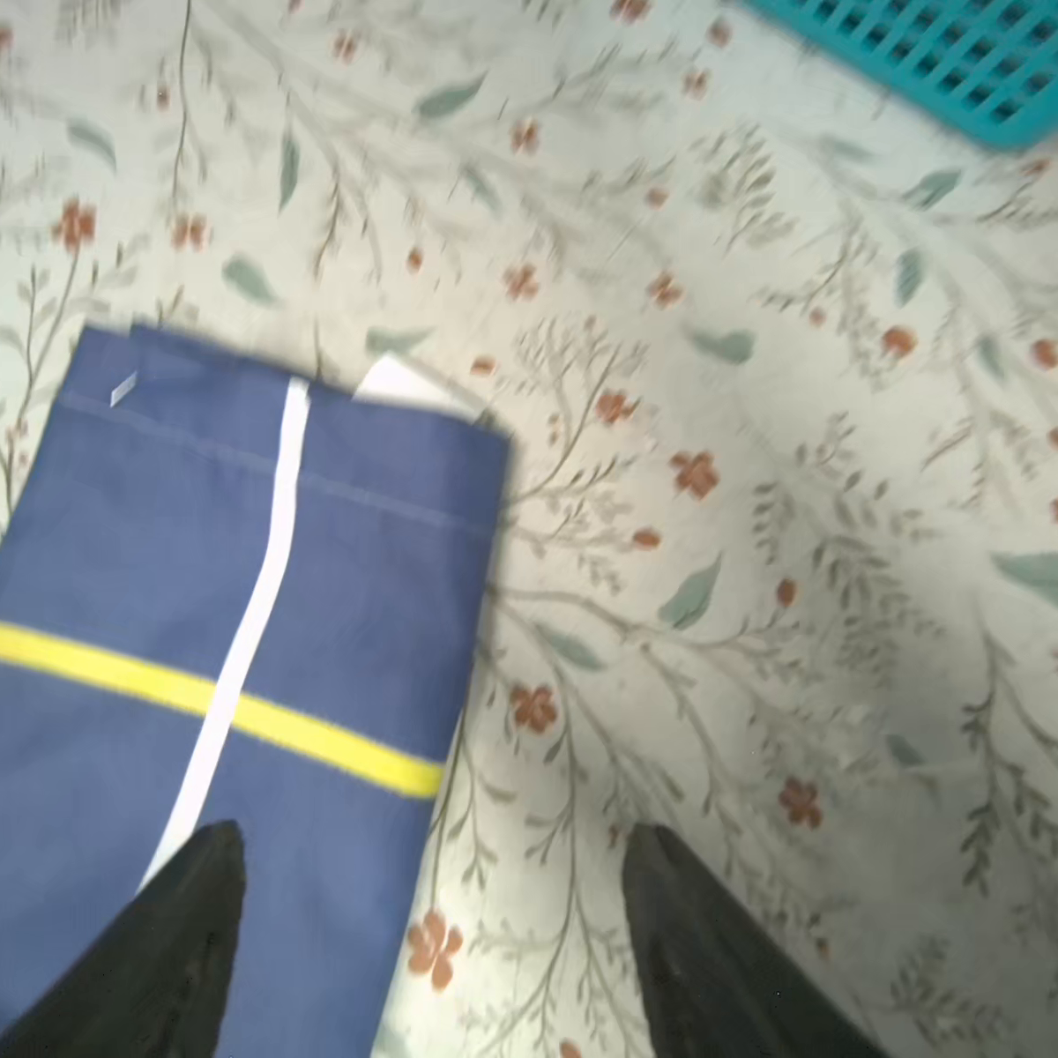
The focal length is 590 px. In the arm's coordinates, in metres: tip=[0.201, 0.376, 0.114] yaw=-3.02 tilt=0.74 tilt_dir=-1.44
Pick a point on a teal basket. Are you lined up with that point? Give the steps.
Teal basket: at (1010, 68)
Going straight down, the gripper lands at: (453, 783)
Error right in the image ~ 0.191 m
Error up in the image ~ 0.221 m
Image right, in the arm's axes = (cos(yaw), sin(yaw)) = (cos(-3.02), sin(-3.02)) = (-0.993, -0.121)
Image up, in the arm's axes = (-sin(yaw), cos(yaw)) = (0.121, -0.993)
Move = error right * image right + error up * image up = 0.191 * (-0.993, -0.121) + 0.221 * (0.121, -0.993) = (-0.163, -0.243) m
Target = tip + move = (0.201, 0.376) + (-0.163, -0.243) = (0.038, 0.133) m
Distance to move = sqrt((-0.163)**2 + (-0.243)**2) = 0.293 m
Lined up (within 0.02 m)? 0.293 >= 0.02, so no
